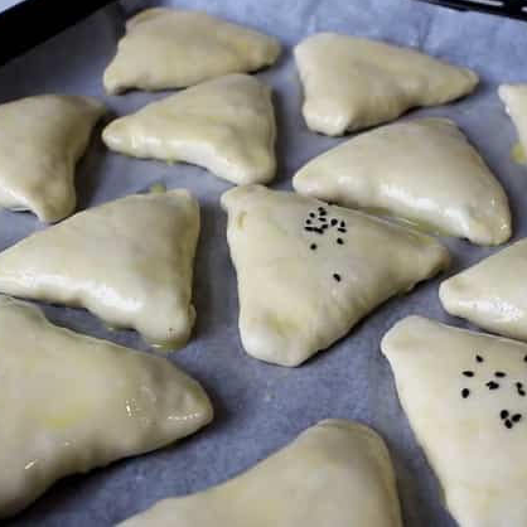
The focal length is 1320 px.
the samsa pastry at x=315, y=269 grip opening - 9cm.
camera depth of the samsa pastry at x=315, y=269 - 56cm.
